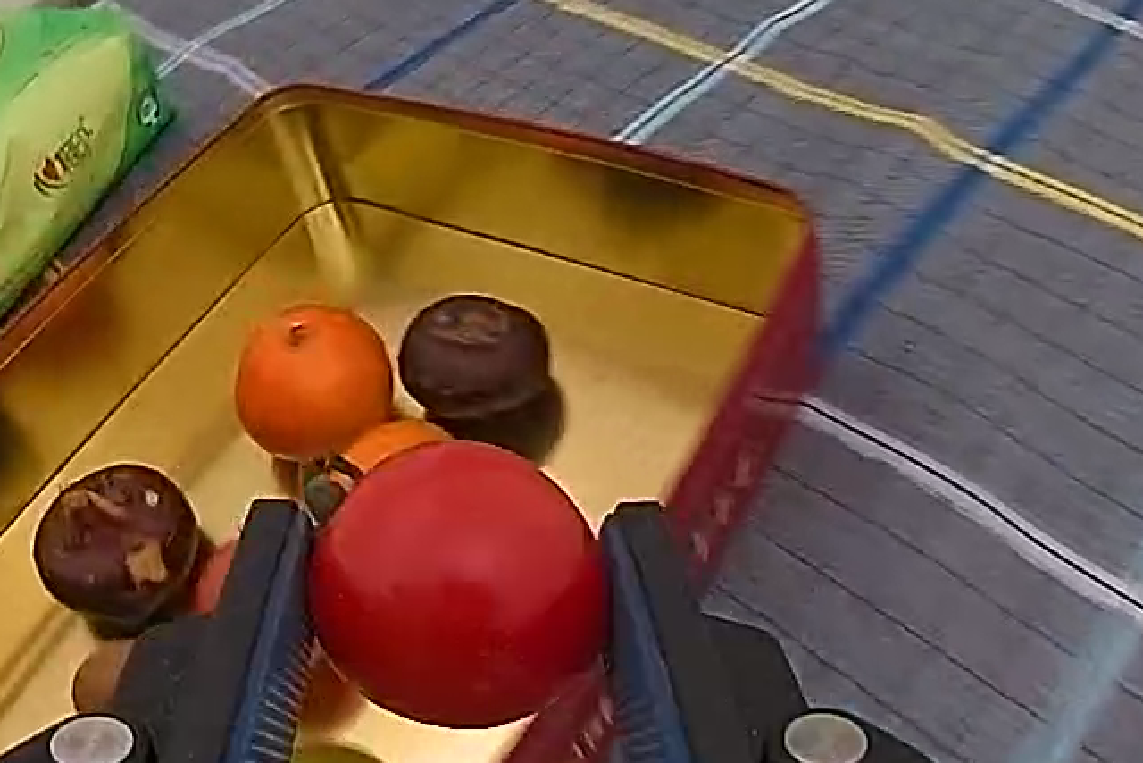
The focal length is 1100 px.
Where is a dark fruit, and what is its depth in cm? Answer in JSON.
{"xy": [116, 542], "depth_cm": 24.9}
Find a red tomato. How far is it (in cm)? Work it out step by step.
Location: (454, 574)
Edges: (348, 678), (567, 496)
Apparent span = √((567 − 348)² + (678 − 496)²) = 285 px
Actual span ≈ 3.0 cm
Distance = focal length × actual span ÷ apparent span = 1100 × 3.0 ÷ 285 = 11.6 cm
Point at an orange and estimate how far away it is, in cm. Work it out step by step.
Location: (315, 381)
Edges: (234, 395), (390, 364)
Apparent span = √((390 − 234)² + (395 − 364)²) = 159 px
Actual span ≈ 4.0 cm
Distance = focal length × actual span ÷ apparent span = 1100 × 4.0 ÷ 159 = 27.7 cm
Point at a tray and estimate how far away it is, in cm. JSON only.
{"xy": [672, 276], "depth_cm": 29.6}
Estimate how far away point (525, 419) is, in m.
0.281
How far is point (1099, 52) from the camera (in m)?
0.338
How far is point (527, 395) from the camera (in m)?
0.271
